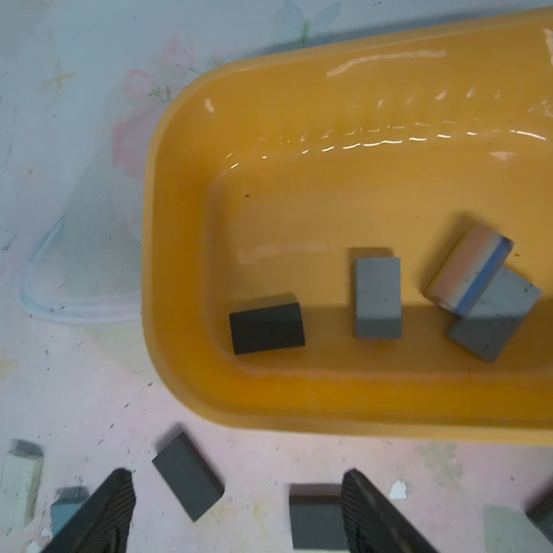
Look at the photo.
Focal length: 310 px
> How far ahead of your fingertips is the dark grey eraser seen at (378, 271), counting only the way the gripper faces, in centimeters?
10.0 cm.
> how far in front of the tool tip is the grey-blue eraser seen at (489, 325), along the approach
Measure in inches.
3.1 in.
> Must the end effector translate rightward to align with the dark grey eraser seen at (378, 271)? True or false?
True.
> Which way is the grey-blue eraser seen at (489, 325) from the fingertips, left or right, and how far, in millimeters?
Right by 134 mm.
